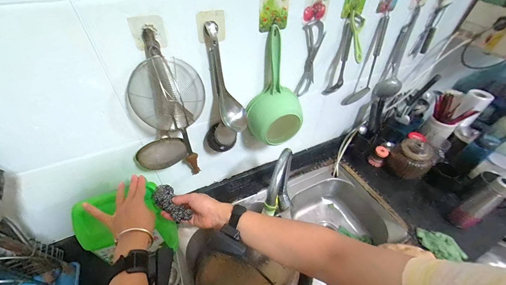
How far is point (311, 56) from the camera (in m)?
0.60
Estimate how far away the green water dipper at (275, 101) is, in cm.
57.3
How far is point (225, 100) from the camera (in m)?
0.46
